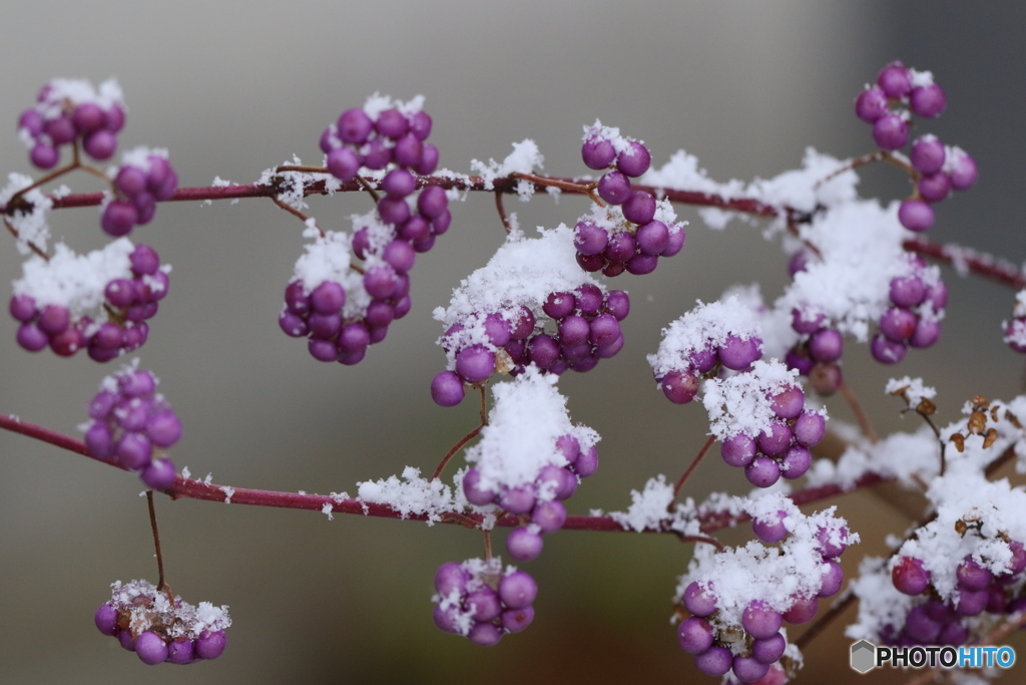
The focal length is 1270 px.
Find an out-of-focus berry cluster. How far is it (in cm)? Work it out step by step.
Location: (925, 150)
Endpoints: (888, 66), (933, 224)
Apparent size = √((933 - 888)² + (224 - 66)²) = 164 px
True size ≈ 2.0 cm
Distance = focal length · true size / apparent size = 1270 · 2.0 / 164 = 15.5 cm
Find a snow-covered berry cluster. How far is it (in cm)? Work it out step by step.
Location: (373, 236)
Endpoints: (330, 360), (418, 95)
Apparent size = √((418 - 330)² + (360 - 95)²) = 279 px
True size ≈ 2.7 cm
Distance = focal length · true size / apparent size = 1270 · 2.7 / 279 = 12.3 cm
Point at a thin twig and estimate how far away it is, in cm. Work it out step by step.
Location: (157, 548)
Endpoints: (147, 489), (171, 605)
Apparent size = √((171 - 147)² + (605 - 489)²) = 118 px
True size ≈ 1.3 cm
Distance = focal length · true size / apparent size = 1270 · 1.3 / 118 = 14.0 cm
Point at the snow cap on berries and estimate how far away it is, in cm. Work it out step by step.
Location: (524, 431)
Endpoints: (483, 488), (556, 377)
Apparent size = √((556 - 483)² + (488 - 377)²) = 133 px
True size ≈ 1.3 cm
Distance = focal length · true size / apparent size = 1270 · 1.3 / 133 = 12.4 cm
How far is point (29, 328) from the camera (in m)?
0.116
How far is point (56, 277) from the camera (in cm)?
11.7
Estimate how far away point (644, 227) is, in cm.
12.9
